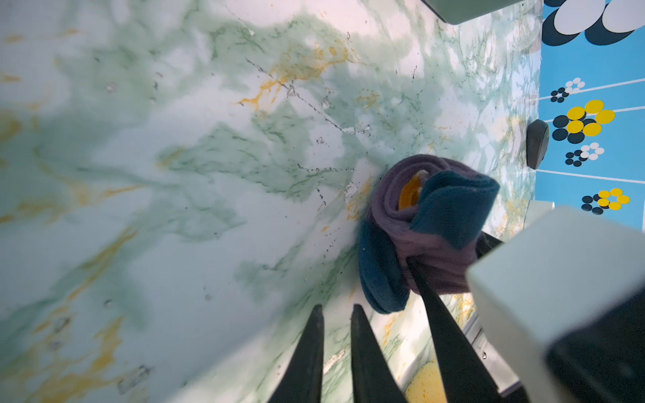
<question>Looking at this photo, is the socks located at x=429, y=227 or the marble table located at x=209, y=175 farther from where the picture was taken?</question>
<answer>the socks</answer>
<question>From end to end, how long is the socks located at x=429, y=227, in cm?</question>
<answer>about 9.9 cm</answer>
